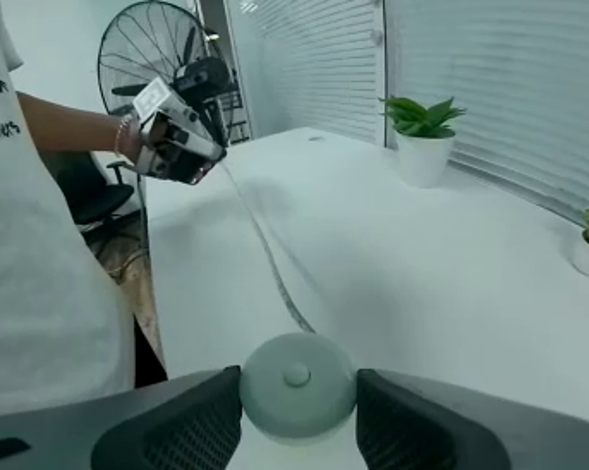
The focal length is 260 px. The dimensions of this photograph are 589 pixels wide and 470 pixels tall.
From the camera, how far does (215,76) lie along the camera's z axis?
90.0 cm

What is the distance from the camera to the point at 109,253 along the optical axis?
2026 millimetres

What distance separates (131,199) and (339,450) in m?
2.747

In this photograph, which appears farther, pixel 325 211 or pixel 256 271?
pixel 325 211

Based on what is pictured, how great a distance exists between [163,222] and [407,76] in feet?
2.089

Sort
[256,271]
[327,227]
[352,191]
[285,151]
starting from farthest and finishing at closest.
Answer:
1. [285,151]
2. [352,191]
3. [327,227]
4. [256,271]

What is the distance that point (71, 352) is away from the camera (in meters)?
0.179

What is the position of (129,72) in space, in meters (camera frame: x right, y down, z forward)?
(-0.607, -0.604, 0.779)

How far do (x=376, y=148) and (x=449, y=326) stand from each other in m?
0.549

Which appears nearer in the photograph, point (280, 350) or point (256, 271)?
point (280, 350)

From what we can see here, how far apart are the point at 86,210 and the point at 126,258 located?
513 mm

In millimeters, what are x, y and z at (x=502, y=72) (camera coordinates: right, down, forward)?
(377, -299, 355)

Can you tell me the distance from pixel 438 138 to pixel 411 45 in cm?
28.2

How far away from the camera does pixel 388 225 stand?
376 mm

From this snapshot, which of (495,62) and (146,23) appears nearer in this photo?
(495,62)

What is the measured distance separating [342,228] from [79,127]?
465 mm

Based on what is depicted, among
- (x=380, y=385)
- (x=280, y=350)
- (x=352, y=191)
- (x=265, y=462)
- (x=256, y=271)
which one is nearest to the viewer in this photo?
(x=380, y=385)

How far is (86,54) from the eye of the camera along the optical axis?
1540 mm

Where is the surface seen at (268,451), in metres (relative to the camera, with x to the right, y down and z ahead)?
(-0.020, 0.163, 0.159)

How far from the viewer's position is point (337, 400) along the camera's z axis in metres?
0.086

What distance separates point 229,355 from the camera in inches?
9.27

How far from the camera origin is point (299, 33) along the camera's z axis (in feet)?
2.619

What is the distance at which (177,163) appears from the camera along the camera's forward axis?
425mm
